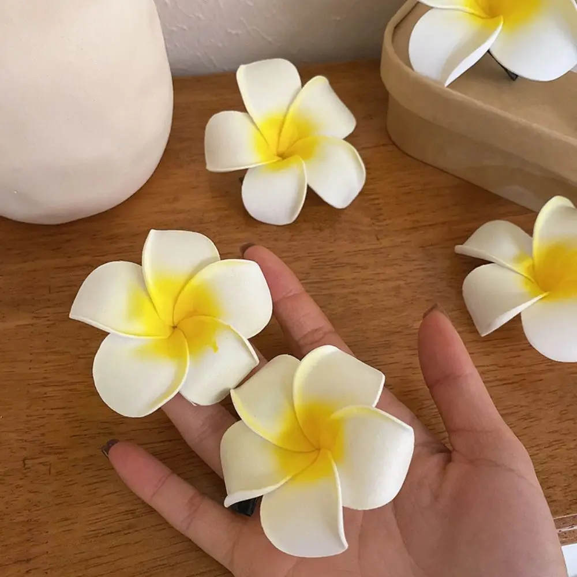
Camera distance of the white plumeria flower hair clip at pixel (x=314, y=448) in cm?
35.6cm.
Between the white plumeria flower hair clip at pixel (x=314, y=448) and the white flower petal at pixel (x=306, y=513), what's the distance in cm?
2.6cm.
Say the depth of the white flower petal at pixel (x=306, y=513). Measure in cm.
33.9cm.
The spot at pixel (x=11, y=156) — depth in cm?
37.2cm.
